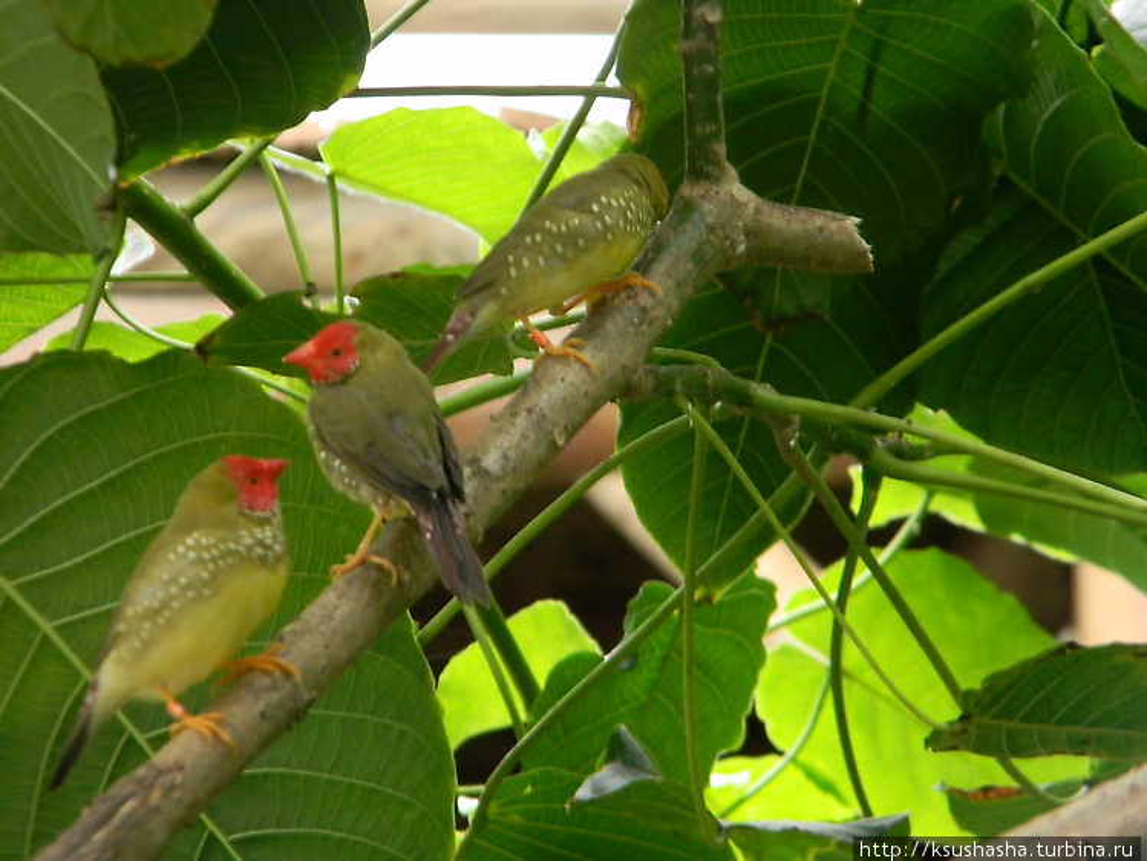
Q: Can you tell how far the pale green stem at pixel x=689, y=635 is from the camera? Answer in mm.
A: Maybe 572 mm.
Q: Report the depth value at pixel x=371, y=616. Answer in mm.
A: Close to 477 mm.
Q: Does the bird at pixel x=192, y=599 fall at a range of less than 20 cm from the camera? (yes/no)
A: no
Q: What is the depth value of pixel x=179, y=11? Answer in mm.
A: It's about 498 mm away.
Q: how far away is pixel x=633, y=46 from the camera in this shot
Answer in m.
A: The camera is 0.650 m from pixel x=633, y=46.
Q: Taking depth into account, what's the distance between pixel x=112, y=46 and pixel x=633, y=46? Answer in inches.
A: I get 8.2 in.
